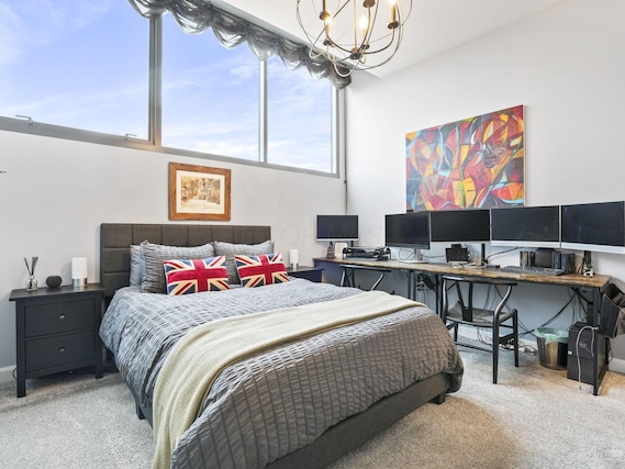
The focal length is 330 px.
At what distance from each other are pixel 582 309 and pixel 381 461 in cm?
249

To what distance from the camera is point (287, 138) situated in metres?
4.48

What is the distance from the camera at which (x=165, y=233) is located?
128 inches

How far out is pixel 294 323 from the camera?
1729 millimetres

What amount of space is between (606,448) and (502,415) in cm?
48

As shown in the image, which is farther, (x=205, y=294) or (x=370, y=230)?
(x=370, y=230)

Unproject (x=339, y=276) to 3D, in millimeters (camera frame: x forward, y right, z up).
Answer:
(4709, 387, -592)

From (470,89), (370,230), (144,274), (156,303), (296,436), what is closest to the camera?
(296,436)

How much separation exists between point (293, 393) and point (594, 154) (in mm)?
3249

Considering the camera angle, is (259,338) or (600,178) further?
(600,178)

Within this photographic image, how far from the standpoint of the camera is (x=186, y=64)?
355 cm

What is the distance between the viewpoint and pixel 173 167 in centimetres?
335

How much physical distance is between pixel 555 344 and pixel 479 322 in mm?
729

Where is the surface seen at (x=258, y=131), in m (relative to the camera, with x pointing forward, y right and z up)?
(4.19, -0.68, 1.30)

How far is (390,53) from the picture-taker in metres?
3.85

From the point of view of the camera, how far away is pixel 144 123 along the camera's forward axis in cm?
325

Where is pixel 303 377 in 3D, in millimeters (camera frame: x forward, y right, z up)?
(1355, -36, -582)

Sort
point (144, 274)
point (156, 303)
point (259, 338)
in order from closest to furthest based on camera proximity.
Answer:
1. point (259, 338)
2. point (156, 303)
3. point (144, 274)

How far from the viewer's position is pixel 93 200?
2906mm

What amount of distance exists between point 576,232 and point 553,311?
81 cm

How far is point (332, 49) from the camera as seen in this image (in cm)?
381

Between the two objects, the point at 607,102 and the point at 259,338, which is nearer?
the point at 259,338

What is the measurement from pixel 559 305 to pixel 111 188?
13.9 ft
